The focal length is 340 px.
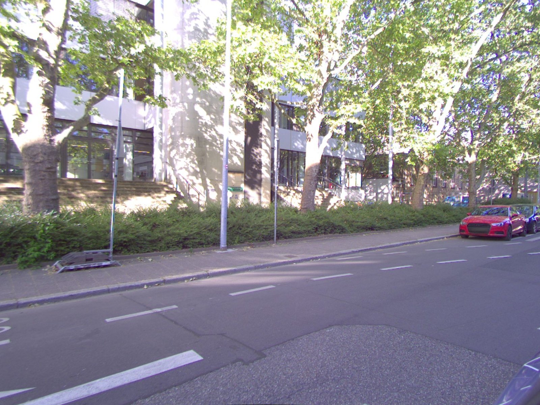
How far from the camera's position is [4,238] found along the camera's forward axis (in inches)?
250

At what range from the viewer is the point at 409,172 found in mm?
47926

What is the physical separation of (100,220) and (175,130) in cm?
1035

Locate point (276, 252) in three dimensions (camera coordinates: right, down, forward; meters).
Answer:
(0.17, 1.33, 9.17)

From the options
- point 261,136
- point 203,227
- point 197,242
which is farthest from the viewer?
point 261,136

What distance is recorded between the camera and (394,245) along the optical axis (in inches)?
462

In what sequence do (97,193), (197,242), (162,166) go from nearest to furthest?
(197,242), (97,193), (162,166)

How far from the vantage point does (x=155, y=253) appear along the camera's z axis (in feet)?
27.1

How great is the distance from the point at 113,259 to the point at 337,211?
10433 mm

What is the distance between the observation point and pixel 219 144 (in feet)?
61.4

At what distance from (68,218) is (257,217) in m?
5.53

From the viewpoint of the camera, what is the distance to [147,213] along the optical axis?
369 inches

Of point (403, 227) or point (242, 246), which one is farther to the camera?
point (403, 227)

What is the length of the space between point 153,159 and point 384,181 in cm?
3325

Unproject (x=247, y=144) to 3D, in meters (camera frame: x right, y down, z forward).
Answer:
(-1.34, -3.34, 19.97)

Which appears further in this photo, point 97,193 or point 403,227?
point 403,227

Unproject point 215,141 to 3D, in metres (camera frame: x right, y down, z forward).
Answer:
(-3.03, -3.25, 18.57)

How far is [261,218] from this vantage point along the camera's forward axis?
11081 millimetres

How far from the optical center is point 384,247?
37.2ft

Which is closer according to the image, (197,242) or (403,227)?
(197,242)

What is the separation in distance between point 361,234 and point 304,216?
9.57 ft

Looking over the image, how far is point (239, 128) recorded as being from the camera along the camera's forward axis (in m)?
19.6

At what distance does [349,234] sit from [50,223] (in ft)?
33.0
